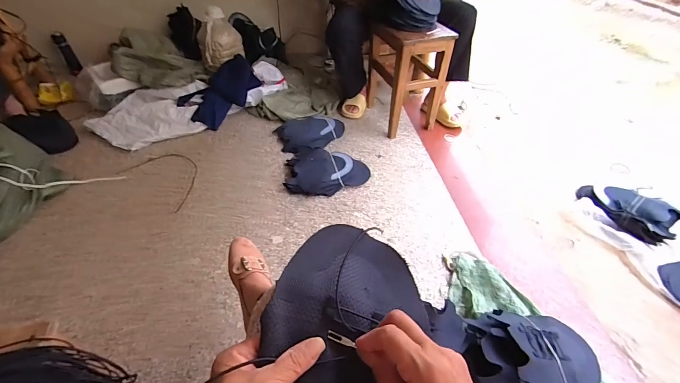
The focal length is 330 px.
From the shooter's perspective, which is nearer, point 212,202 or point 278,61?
point 212,202

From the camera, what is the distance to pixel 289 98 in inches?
61.38

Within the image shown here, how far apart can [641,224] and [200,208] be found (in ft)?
4.93

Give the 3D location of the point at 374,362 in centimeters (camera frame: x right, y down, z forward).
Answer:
(3.0, 14.7, 28.3)

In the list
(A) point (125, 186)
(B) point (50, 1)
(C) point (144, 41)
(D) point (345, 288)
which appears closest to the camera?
(D) point (345, 288)

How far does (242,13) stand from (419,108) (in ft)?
3.88

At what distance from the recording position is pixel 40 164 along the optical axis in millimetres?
1194

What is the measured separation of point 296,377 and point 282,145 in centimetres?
120.7

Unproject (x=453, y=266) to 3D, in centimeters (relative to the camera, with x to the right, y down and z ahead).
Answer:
(33.5, 22.2, 97.3)

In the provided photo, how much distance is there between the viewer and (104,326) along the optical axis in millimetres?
824

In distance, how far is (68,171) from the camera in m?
1.22

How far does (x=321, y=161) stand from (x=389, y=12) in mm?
683

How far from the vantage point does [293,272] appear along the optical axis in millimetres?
315

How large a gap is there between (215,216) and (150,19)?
1702 mm

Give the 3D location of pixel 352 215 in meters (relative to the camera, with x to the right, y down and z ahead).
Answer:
(0.042, 0.082, 1.131)

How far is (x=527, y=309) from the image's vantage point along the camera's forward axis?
87.5 cm

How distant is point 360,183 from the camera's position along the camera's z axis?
4.083ft

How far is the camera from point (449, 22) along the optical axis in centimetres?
139.6

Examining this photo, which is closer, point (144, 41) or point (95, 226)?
point (95, 226)

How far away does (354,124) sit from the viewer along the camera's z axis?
1.53 metres

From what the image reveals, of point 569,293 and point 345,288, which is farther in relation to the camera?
point 569,293

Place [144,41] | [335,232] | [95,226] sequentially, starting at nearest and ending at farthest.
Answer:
[335,232] < [95,226] < [144,41]

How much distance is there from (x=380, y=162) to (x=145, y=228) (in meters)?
0.88
